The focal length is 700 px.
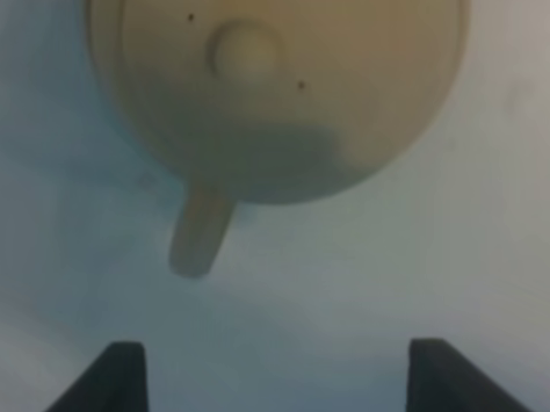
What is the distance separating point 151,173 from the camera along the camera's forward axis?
25.0 cm

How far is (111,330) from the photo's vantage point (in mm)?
279

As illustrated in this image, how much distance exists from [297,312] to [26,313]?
10.8 cm

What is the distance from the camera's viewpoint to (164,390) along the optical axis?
0.29 m

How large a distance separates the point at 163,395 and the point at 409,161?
0.450 ft

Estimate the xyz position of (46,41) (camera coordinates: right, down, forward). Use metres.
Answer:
(-0.077, -0.055, 0.235)

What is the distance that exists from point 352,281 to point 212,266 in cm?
5.2

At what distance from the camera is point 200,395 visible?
286 mm

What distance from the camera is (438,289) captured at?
10.22 inches

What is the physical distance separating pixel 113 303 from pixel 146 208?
0.04 m

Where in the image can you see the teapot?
(269,41)

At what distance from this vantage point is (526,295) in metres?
0.26

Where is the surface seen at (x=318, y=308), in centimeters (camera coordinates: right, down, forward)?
(1.6, 3.8, 26.7)

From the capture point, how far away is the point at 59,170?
0.25 meters

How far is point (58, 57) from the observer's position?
0.24 m
